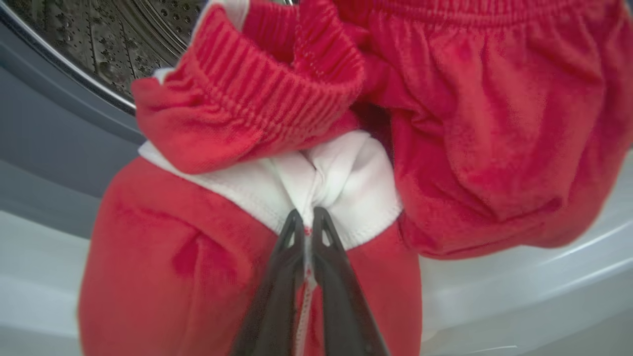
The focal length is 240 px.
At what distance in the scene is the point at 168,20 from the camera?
0.340 metres

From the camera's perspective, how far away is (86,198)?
100mm

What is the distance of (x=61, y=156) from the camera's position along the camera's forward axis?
3.95 inches

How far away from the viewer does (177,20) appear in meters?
0.342

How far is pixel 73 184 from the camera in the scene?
9.8 cm

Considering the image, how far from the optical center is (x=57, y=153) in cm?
10.0

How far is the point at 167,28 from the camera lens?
0.344m

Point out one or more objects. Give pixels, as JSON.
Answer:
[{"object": "clothes", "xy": [188, 267]}, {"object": "steel drum", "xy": [99, 40]}]
